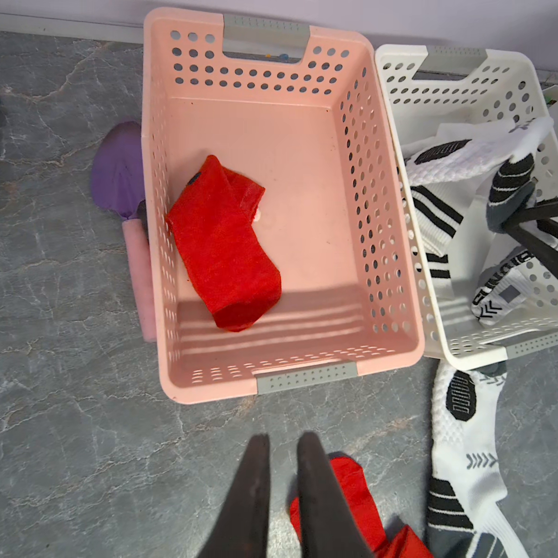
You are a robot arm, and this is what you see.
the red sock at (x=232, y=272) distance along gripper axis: 0.20 meters
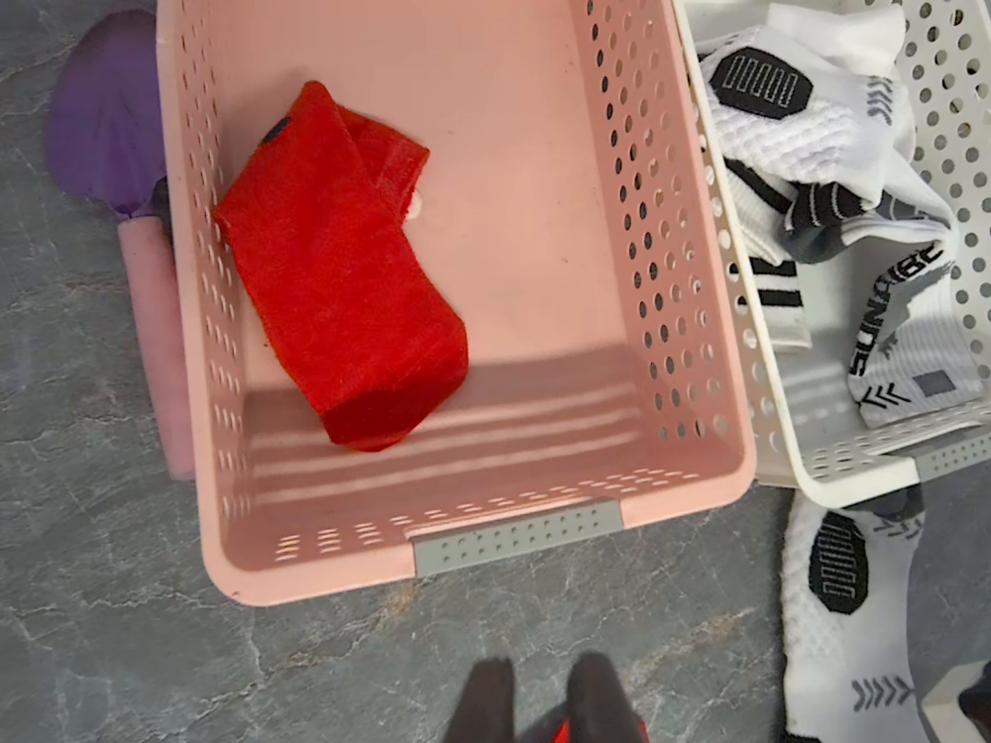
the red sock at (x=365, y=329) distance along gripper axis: 0.20 meters
